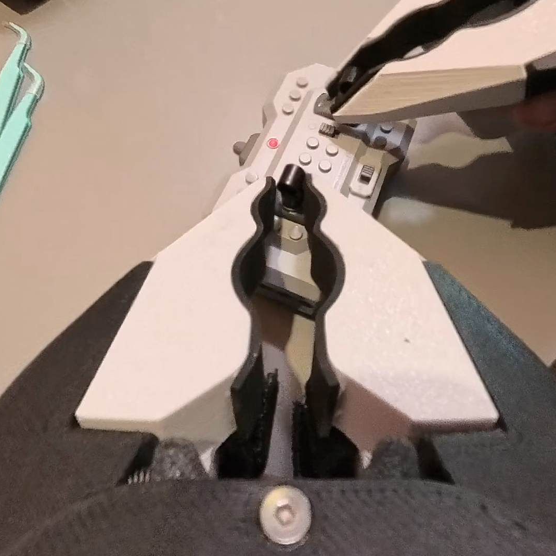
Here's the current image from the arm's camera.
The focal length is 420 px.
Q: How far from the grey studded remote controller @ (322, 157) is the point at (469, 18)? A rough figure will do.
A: 3 inches
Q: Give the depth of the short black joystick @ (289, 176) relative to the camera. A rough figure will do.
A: 6 inches
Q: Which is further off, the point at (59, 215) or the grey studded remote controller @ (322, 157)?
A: the point at (59, 215)
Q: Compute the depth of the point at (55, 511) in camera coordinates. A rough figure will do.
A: 2 inches
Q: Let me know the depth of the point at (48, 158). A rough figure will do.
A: 8 inches
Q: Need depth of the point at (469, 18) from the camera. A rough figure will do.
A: 5 inches
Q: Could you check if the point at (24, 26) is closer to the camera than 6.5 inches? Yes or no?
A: no
